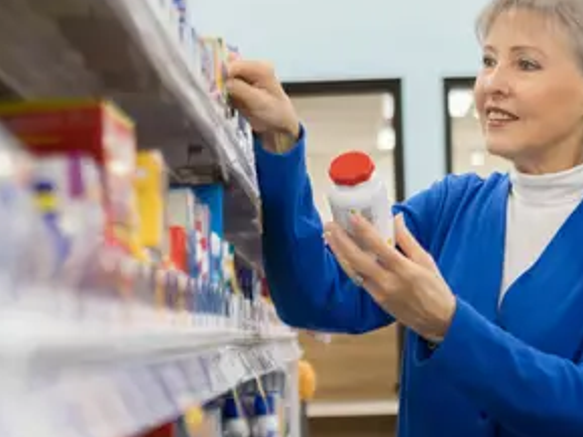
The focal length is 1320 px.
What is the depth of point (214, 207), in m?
2.14
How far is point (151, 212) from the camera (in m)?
1.25
